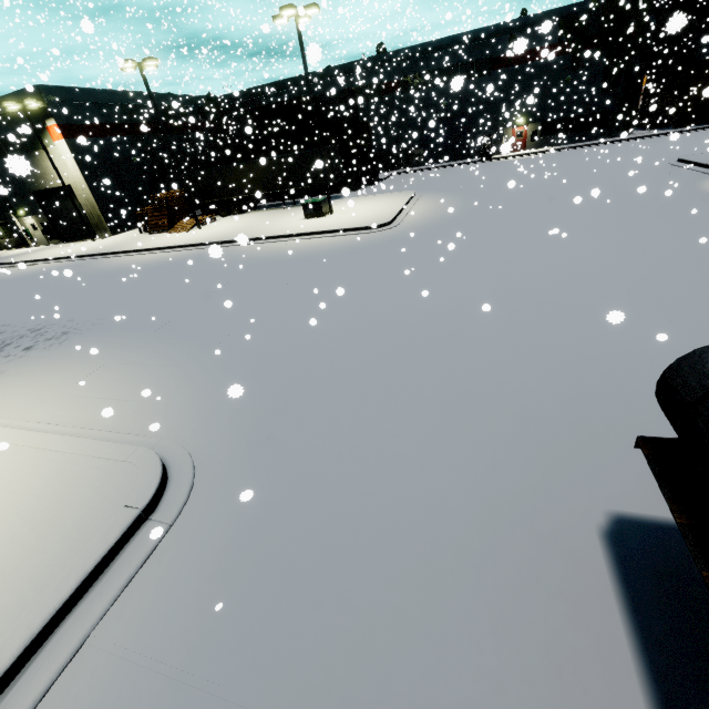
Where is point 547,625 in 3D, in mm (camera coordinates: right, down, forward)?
(1826, 2558, 3348)

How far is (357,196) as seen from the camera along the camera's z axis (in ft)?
99.4

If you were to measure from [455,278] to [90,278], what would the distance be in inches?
770

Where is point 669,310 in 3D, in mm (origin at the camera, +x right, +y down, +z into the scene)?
(6783, -942, 7629)

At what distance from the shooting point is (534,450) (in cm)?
507

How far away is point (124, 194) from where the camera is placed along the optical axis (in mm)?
32656

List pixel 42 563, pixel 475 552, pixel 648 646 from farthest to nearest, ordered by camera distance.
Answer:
pixel 42 563 → pixel 475 552 → pixel 648 646

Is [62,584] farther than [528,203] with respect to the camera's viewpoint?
No

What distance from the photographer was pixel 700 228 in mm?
11398

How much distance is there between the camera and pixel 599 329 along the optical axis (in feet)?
24.4

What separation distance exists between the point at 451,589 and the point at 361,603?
3.14ft

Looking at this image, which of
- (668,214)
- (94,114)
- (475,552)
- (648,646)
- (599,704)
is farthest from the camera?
(94,114)

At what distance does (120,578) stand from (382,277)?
1028 centimetres

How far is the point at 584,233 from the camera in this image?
12836 mm

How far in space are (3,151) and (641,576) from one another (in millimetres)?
46557

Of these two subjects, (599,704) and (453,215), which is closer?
(599,704)

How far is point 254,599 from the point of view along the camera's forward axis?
13.0 ft

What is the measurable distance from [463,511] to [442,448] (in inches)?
42.0

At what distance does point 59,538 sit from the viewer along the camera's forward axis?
4.74 meters

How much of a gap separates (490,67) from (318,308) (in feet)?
128

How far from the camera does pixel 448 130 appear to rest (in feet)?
128

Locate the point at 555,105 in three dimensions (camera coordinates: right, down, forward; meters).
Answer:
(19.89, -24.60, 35.06)

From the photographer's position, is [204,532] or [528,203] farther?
[528,203]
